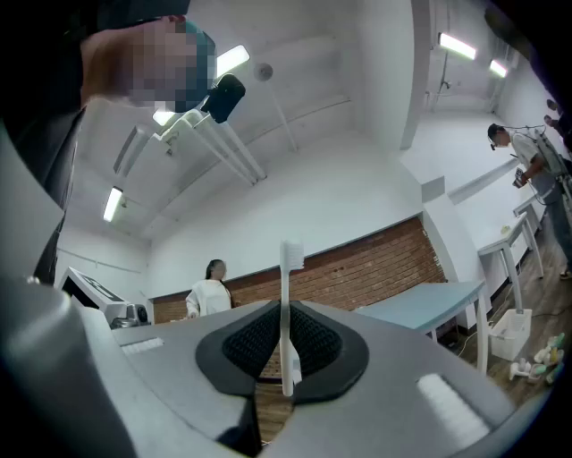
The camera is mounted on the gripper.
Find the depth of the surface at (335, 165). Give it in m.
Depth: 1.54 metres.
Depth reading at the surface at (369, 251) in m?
It's roughly 1.23 metres from the lens.
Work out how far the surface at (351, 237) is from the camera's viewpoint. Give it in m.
Looks like 1.22 metres.
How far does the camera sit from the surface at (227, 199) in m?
2.09 metres.
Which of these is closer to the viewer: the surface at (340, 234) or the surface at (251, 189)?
The surface at (340, 234) sits closer.
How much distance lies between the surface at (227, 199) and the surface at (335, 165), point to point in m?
I'd say 1.71 metres.
